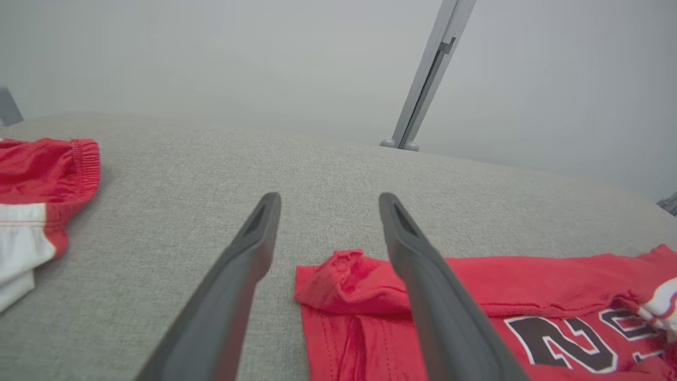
Please tell me the depth of the spot at (606, 176) as seen from the camera.
Answer:
79.1 centimetres
Depth of the spot at (339, 97) from the viewer?
Answer:
61.4 centimetres
Say which is nearer to the lens: the spot at (95, 318) or the spot at (620, 145).
Answer:
the spot at (95, 318)
From the camera, how far is the spot at (337, 97)?
Answer:
61.4 centimetres
Is the spot at (574, 108) farther from the camera than the spot at (454, 248), or is it the other way around?
Answer:
the spot at (574, 108)
